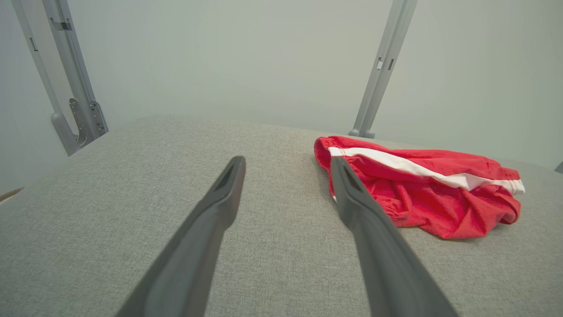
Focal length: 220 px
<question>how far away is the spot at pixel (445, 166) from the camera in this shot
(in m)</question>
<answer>approx. 0.284 m</answer>
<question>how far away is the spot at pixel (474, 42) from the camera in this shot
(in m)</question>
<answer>approx. 0.632 m</answer>
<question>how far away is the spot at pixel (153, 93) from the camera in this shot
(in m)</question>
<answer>approx. 0.723 m</answer>
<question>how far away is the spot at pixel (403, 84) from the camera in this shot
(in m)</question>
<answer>approx. 0.709 m</answer>
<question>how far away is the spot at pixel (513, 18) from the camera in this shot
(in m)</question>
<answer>approx. 0.590 m</answer>
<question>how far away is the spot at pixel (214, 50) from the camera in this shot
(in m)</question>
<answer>approx. 0.654 m</answer>
